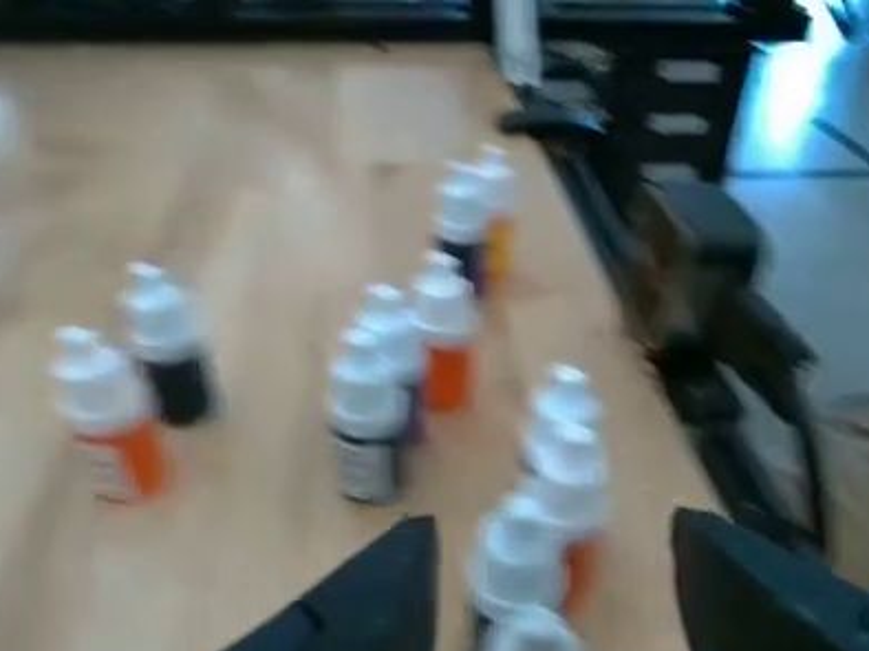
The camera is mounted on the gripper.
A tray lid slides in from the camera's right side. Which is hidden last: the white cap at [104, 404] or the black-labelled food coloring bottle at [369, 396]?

the white cap

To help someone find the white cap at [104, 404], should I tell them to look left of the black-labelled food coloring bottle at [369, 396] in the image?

yes

